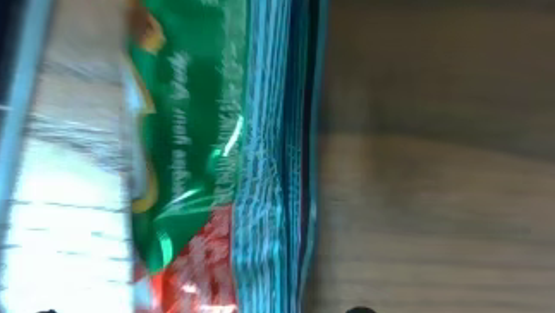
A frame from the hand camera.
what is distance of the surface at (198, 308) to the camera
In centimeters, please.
roughly 9.8cm
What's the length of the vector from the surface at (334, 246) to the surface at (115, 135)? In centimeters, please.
roughly 5.4cm
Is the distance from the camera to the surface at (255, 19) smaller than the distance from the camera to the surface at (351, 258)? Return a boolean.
true
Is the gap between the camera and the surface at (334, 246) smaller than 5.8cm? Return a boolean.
false
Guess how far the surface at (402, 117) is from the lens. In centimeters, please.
roughly 11.8cm
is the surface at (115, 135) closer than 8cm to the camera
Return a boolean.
false
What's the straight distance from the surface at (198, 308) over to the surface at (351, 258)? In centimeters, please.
roughly 4.2cm
